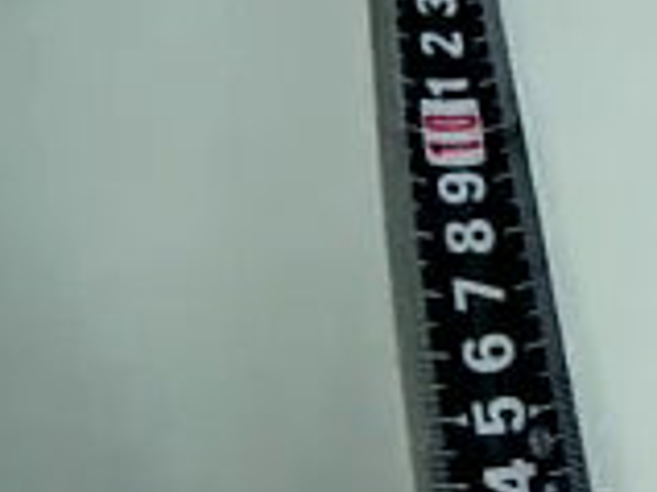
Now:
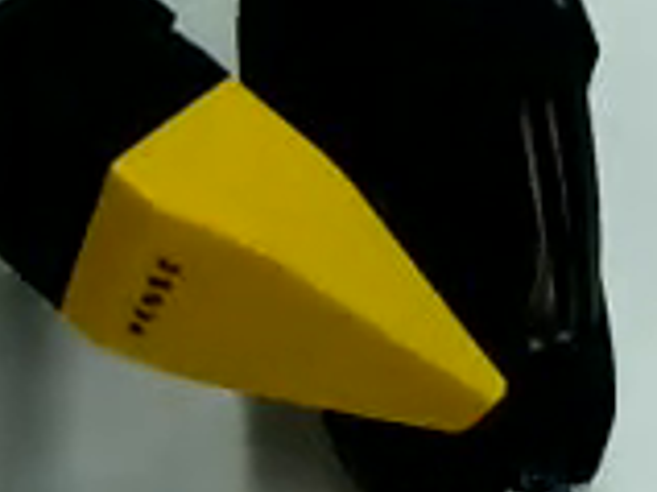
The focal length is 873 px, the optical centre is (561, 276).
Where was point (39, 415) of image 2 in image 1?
out of view
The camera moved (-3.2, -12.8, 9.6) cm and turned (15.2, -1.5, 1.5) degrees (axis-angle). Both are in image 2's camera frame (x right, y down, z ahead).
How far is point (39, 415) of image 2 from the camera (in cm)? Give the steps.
Same point in image 1: out of view, so can't triangulate
Estimated depth ≈ 16.0 cm
